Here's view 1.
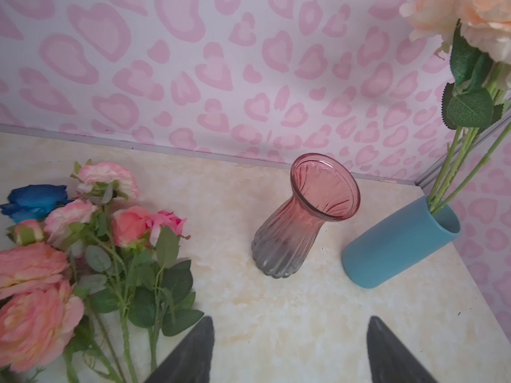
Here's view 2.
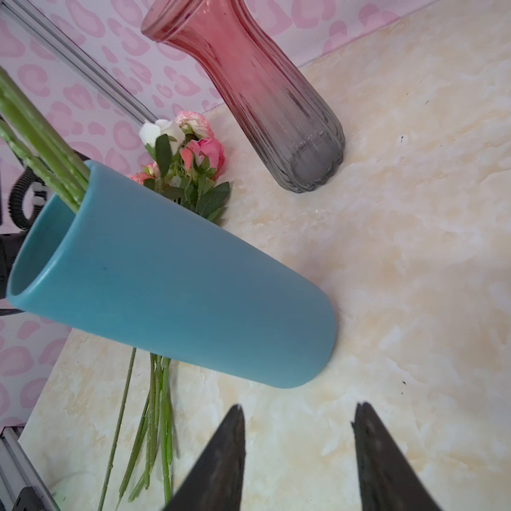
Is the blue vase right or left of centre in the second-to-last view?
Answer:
Right.
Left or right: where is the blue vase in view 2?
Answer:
Left.
